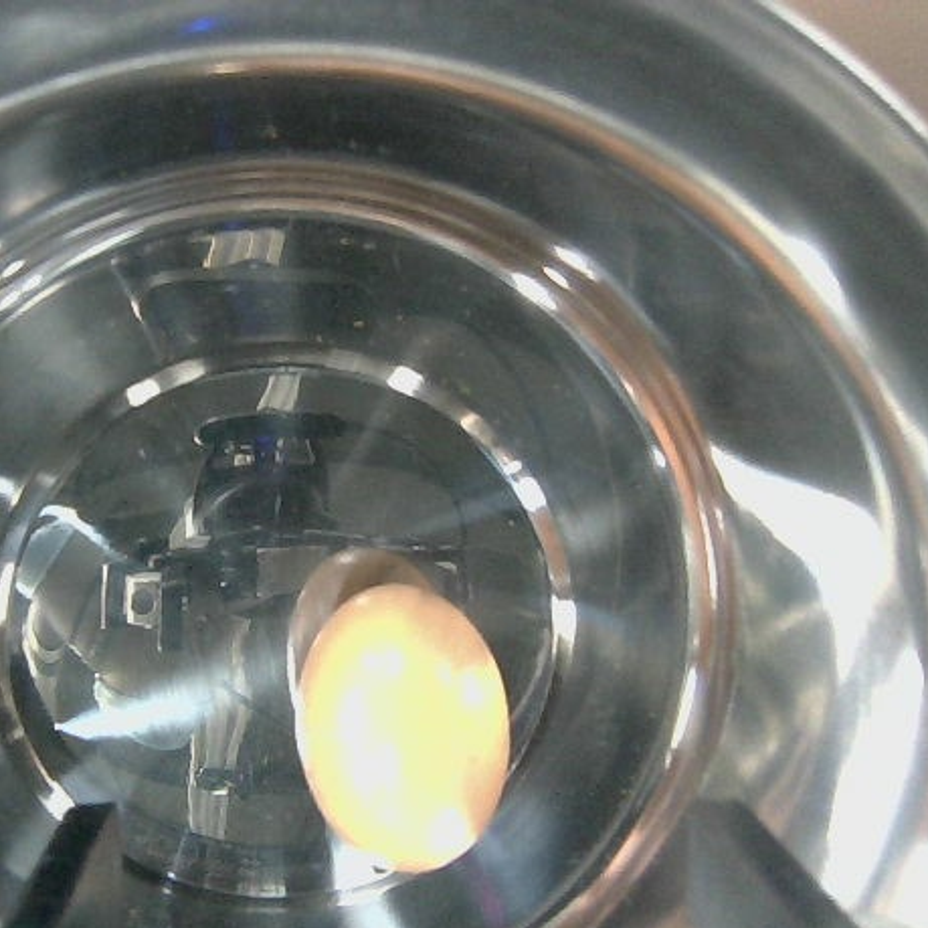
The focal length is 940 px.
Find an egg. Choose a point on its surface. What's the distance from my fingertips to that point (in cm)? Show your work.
Where the fingertips would meet: pixel (399, 824), depth ≈ 16.0 cm
Egg: pixel (399, 718), depth ≈ 16.4 cm
Forward = object depth − fingertip depth = 16.4 − 16.0 = 0.4 cm
Right of the fingertips ≈ 0.0 cm
Down from the fingertips ≈ -1.7 cm
Straight-line distance = √(forward² + right² + down²) = √(0.4² + 0.0² + (-1.7)²) = 1.7 cm
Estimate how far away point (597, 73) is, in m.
0.157
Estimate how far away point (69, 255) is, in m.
0.222
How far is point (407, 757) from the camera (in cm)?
16.3
